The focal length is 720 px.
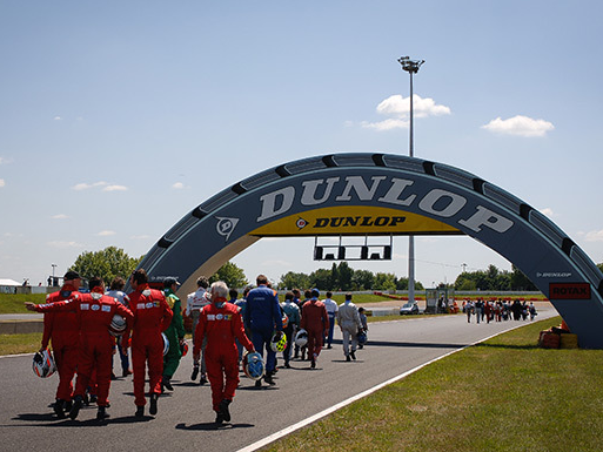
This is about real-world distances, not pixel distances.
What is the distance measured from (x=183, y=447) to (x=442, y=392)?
570 centimetres

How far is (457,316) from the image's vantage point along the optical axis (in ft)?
210

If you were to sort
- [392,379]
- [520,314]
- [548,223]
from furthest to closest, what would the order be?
[520,314] → [548,223] → [392,379]

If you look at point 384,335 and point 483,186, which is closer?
point 483,186

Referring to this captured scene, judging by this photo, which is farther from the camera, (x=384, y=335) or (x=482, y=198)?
(x=384, y=335)

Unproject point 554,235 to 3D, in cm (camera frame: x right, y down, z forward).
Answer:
(854, 32, 2447)

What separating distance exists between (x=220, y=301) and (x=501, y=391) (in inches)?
212

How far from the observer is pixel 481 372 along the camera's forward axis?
15003 millimetres

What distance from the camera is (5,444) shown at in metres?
7.22

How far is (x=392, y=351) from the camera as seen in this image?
2193 centimetres

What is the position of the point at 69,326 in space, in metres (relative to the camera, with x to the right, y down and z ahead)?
(-3.06, 1.34, 9.42)

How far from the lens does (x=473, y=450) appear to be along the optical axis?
725 centimetres

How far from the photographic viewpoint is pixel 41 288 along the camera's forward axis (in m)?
67.2

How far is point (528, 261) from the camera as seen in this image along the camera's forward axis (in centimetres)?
2473

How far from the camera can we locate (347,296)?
18.7m

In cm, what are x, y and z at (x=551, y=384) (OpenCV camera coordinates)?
(448, 284, 1296)

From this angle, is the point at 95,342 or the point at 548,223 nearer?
the point at 95,342

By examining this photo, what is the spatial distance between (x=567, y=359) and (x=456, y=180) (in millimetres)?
9616

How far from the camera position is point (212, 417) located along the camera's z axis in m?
9.25

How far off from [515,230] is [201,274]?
527 inches

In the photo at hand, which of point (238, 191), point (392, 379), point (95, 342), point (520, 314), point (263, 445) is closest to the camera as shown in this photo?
point (263, 445)

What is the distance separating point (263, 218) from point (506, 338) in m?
10.7

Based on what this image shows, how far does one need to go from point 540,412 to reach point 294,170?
20.3 m
